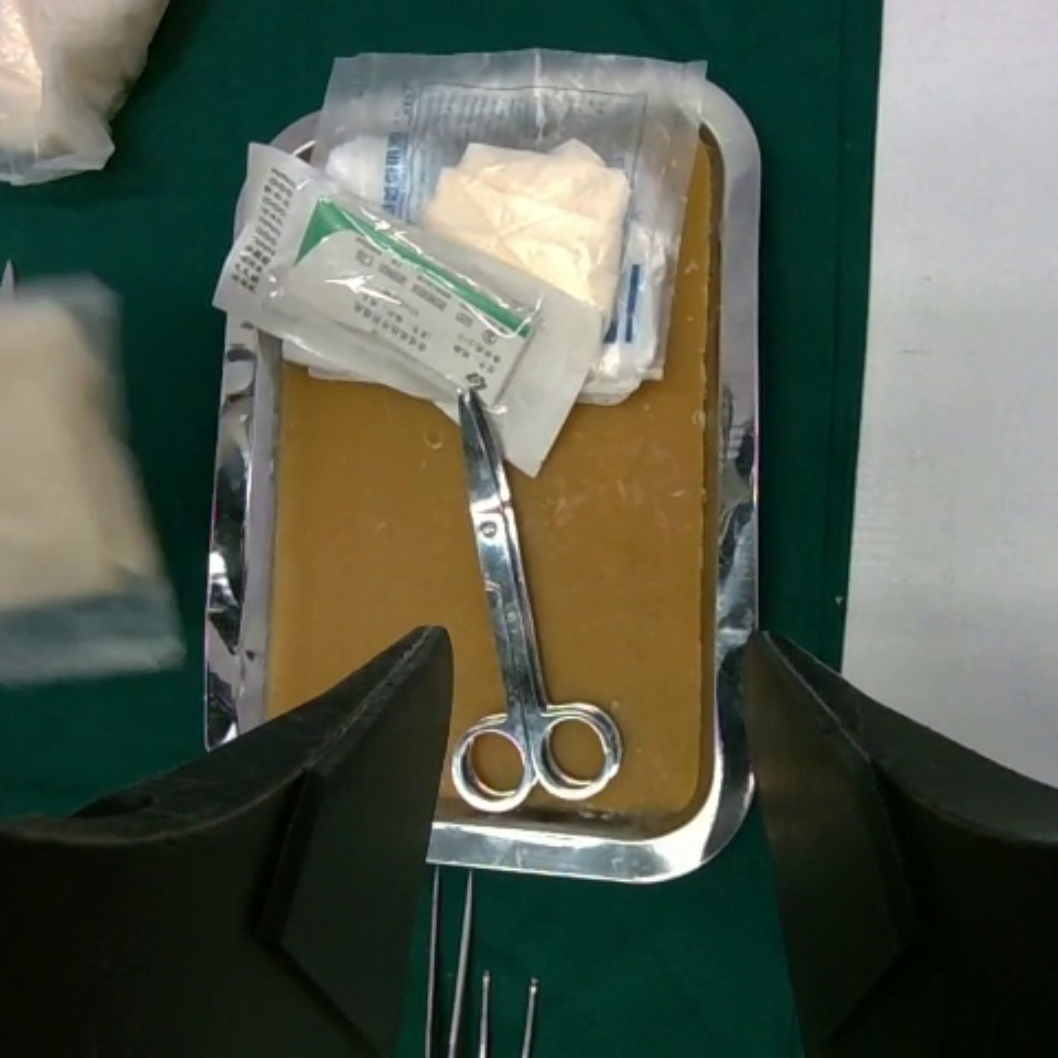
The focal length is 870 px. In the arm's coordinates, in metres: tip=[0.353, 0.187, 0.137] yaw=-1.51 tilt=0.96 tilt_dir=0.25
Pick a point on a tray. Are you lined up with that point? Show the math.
Tray: at (649, 832)
Going straight down, the gripper lands at: (690, 612)
Offset right in the picture ≈ -0.012 m
Offset up in the picture ≈ -0.067 m
Picture right, in the arm's axes = (cos(yaw), sin(yaw)) = (cos(-1.51), sin(-1.51)) = (0.061, -0.998)
Picture up, in the arm's axes = (-sin(yaw), cos(yaw)) = (0.998, 0.061)
Move = offset right · picture right + offset up · picture up = -0.012 · (0.061, -0.998) + (-0.067) · (0.998, 0.061) = (-0.068, 0.008) m
Target = tip + move = (0.353, 0.187) + (-0.068, 0.008) = (0.285, 0.195) m
Length of the move = √((-0.068)² + 0.008²) = 0.068 m
Lined up (within 0.02 m)? 0.068 ≥ 0.02, so no
